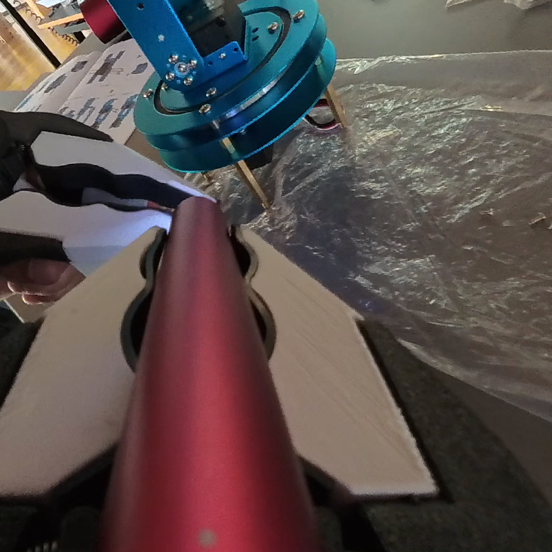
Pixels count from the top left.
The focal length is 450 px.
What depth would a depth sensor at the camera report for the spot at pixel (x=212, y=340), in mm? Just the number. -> 64
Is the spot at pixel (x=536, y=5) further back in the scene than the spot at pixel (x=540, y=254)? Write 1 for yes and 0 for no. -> 1
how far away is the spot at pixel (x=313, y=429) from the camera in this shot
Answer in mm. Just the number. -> 73
